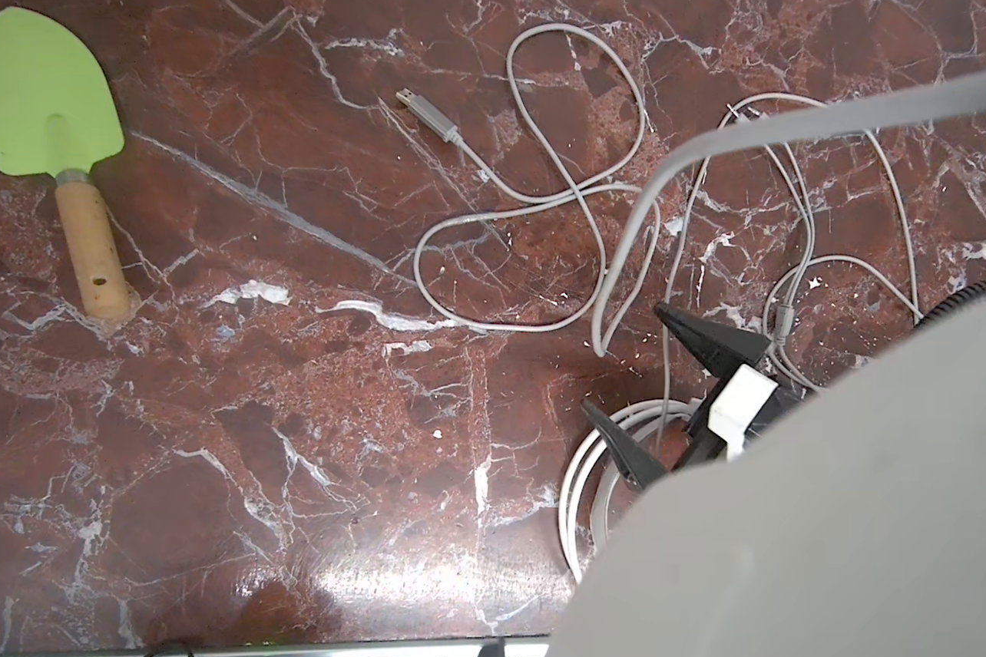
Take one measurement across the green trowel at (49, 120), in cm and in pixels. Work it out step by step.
Real span ≈ 19.8 cm
Edge pixels: (9, 7), (121, 323)
Span in pixels = √((121 - 9)² + (323 - 7)²) = 335 px
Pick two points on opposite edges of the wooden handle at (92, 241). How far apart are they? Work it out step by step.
Real span ≈ 8.7 cm
Edge pixels: (77, 180), (113, 322)
Span in pixels = √((113 - 77)² + (322 - 180)²) = 146 px
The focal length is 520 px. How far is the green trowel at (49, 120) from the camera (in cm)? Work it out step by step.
Distance = focal length × real span / span in pixels = 520 × 19.8 / 335 = 30.7 cm
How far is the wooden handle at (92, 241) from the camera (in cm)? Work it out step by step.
Distance = focal length × real span / span in pixels = 520 × 8.7 / 146 = 31.0 cm
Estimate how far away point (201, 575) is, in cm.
36.1
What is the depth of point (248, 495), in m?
0.369
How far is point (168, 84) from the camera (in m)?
0.352
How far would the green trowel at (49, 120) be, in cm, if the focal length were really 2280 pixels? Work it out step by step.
Distance = focal length × real span / span in pixels = 2280 × 19.8 / 335 = 134.8 cm
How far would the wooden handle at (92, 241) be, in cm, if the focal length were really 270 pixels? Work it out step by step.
Distance = focal length × real span / span in pixels = 270 × 8.7 / 146 = 16.1 cm
